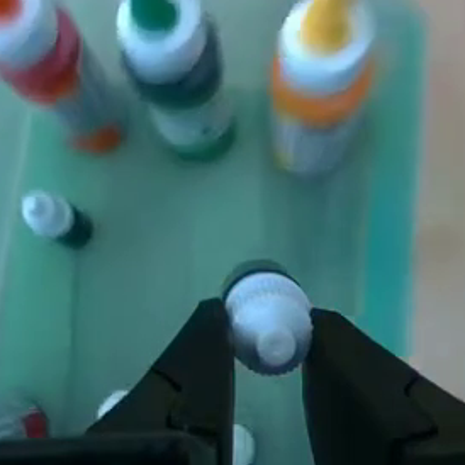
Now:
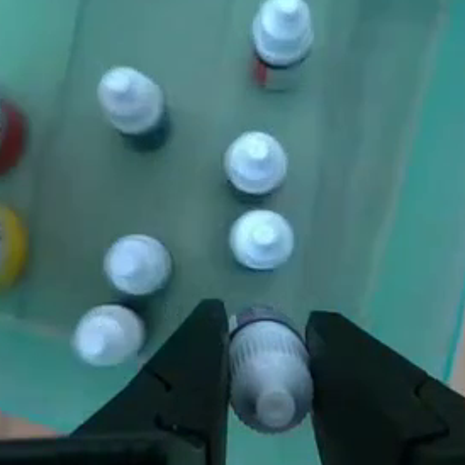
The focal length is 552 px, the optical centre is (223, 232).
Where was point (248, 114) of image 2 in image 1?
hidden
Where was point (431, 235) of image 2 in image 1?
hidden
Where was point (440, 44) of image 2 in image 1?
[366, 291]
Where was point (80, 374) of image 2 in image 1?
out of view
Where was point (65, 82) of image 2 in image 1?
[70, 377]
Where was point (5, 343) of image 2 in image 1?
out of view
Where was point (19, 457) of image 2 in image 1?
on the gripper
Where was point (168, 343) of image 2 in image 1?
on the gripper
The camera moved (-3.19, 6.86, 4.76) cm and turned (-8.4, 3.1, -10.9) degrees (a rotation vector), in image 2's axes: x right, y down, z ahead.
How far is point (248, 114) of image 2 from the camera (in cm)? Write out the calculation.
Same point in image 1: hidden, so can't triangulate
Depth by eye ≈ 19.9 cm
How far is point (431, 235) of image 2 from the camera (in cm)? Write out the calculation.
Same point in image 1: hidden, so can't triangulate
Depth by eye ≈ 19.4 cm
